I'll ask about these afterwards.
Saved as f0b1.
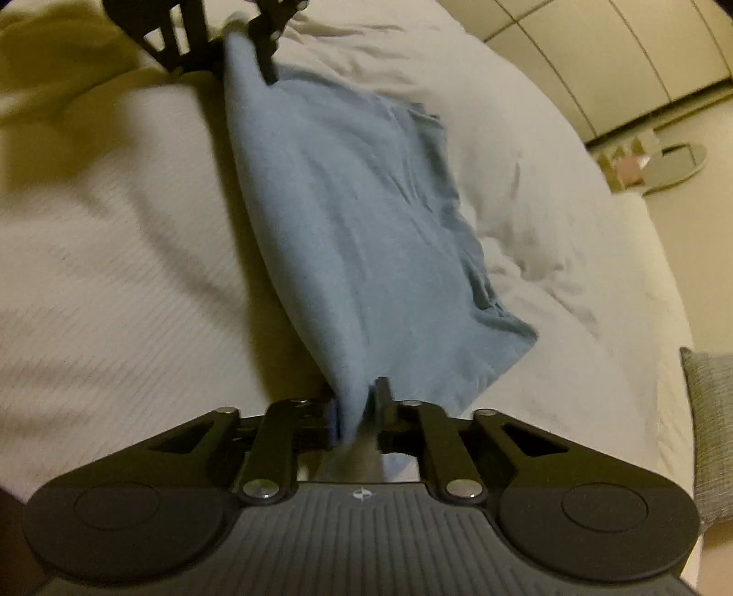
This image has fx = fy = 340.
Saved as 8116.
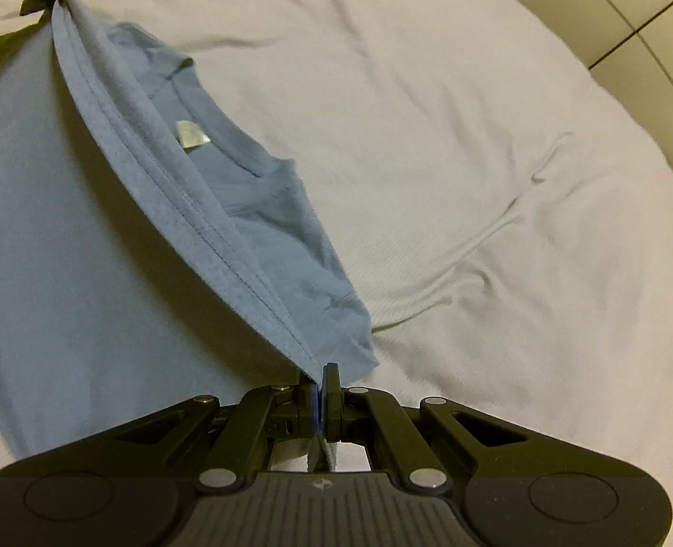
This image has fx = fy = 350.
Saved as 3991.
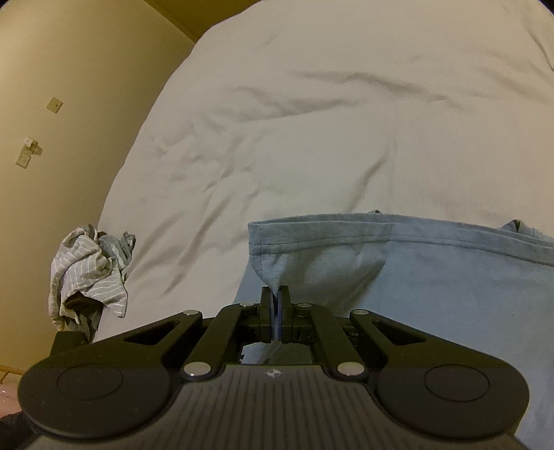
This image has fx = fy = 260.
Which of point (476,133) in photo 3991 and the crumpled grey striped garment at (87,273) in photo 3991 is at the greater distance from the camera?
the crumpled grey striped garment at (87,273) in photo 3991
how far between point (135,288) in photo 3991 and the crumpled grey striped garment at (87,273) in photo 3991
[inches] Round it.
approximately 5 in
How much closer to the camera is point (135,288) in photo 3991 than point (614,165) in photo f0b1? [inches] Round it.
27 in
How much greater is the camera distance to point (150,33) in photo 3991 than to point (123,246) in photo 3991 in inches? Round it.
approximately 24 in
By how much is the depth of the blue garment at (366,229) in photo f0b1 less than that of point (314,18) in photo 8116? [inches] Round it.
7 in
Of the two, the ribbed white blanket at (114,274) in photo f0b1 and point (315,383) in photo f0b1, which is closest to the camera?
the ribbed white blanket at (114,274) in photo f0b1
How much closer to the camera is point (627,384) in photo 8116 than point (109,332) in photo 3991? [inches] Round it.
9 in
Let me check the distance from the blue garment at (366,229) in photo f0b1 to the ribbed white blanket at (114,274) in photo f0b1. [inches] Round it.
approximately 6 in
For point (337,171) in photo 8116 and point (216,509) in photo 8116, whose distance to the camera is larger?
point (337,171) in photo 8116
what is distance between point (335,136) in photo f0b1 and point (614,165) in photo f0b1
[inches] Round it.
approximately 64 in
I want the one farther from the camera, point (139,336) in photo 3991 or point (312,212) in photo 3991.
point (312,212) in photo 3991
